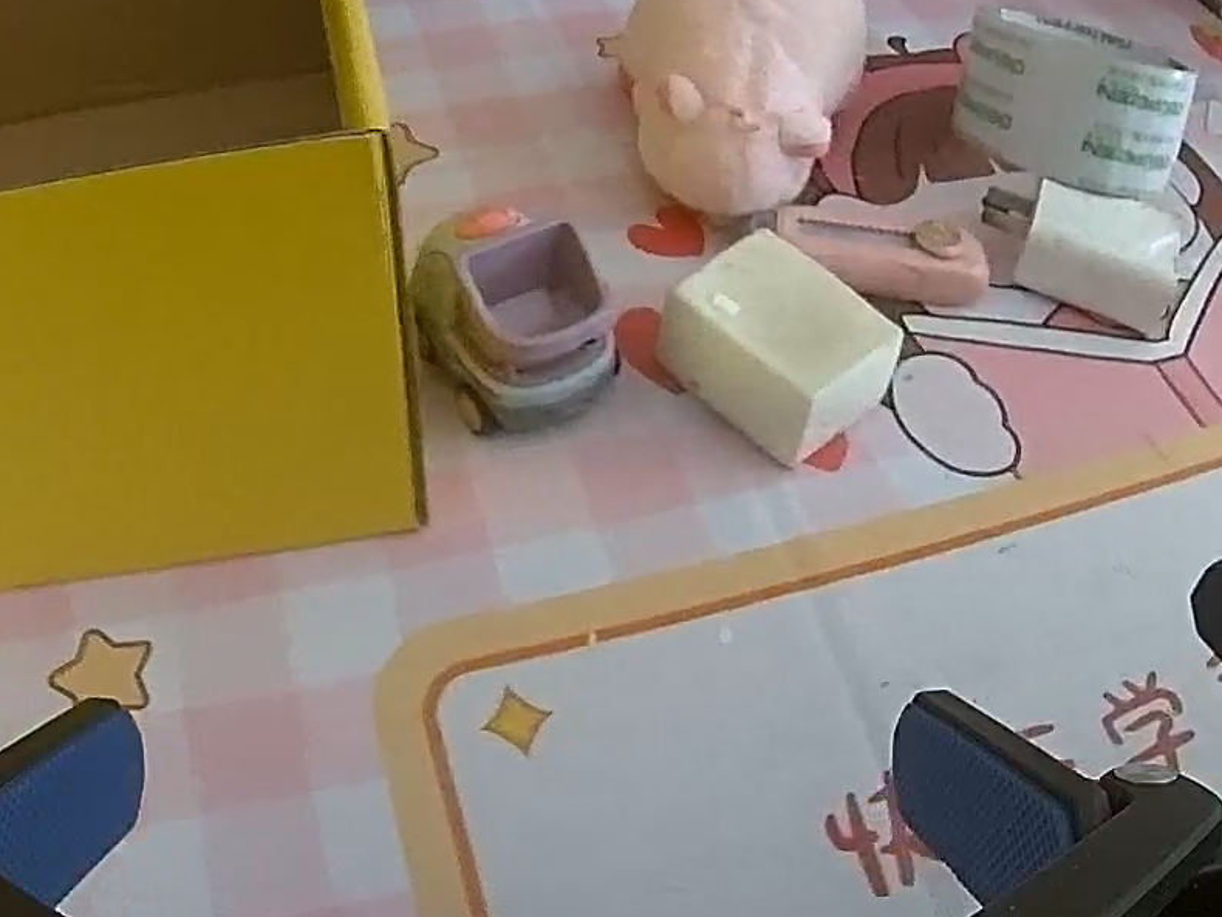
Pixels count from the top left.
1. the cream block how wide
Roughly 5.7 cm.
2. How far does the camera sit from the cream block?
Roughly 28.5 cm.
